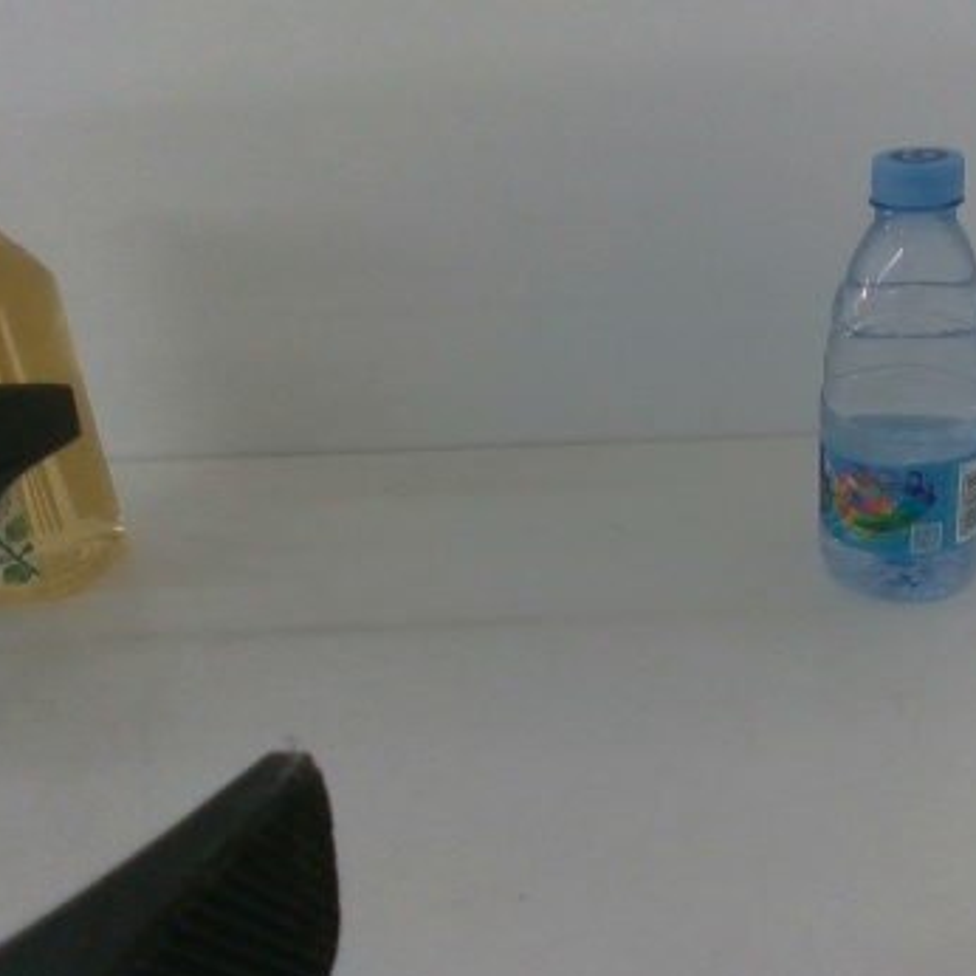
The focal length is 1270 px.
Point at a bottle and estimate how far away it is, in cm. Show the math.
Pixel: (909, 351)
Edges: (903, 599), (914, 148)
Apparent size = √((914 - 903)² + (599 - 148)²) = 451 px
Actual size ≈ 16.9 cm
Depth = focal length × actual size / apparent size = 1270 × 16.9 / 451 = 47.6 cm
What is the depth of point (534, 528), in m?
0.577
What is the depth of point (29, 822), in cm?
40.4
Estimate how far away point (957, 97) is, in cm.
58.0
